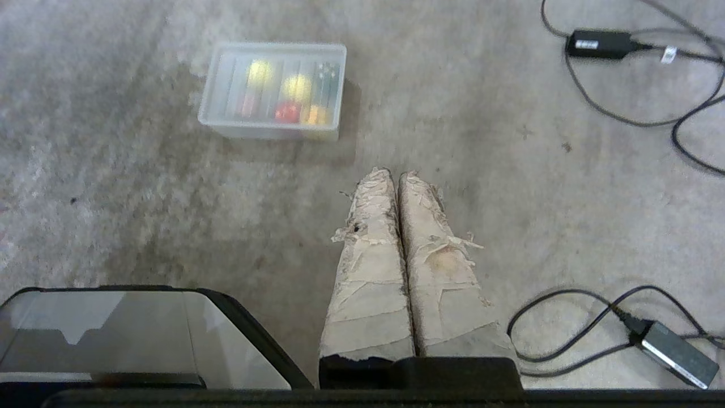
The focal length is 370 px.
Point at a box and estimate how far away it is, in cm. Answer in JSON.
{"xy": [273, 88], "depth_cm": 71.8}
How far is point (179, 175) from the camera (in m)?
0.740
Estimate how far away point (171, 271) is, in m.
0.689
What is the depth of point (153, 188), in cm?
73.5
